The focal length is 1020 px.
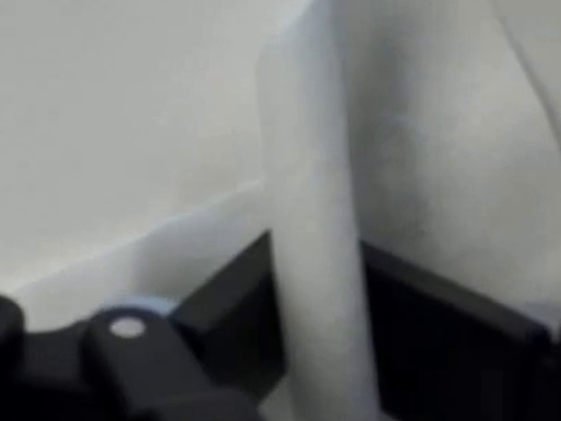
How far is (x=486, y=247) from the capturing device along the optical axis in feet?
0.564

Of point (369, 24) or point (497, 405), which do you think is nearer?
point (497, 405)

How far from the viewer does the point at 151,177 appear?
0.544 ft

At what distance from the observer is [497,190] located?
0.171 m

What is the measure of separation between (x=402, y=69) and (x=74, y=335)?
7.2cm

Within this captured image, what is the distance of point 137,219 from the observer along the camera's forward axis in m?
0.166

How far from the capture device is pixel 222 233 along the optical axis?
0.546ft

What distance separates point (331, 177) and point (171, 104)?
0.033 metres

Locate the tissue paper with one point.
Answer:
[437, 111]

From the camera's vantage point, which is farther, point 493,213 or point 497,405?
point 493,213

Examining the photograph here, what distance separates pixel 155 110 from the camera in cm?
16.6

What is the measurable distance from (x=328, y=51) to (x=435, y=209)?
0.034 meters

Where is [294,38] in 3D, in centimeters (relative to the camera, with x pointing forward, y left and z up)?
(15.3, -0.2, 2.6)

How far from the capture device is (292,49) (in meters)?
0.152

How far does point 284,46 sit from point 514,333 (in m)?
0.052

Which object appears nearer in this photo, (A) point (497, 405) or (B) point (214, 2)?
(A) point (497, 405)

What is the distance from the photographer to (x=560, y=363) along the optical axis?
4.90 inches

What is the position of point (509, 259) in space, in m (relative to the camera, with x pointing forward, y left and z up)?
(0.172, -0.036, -0.008)
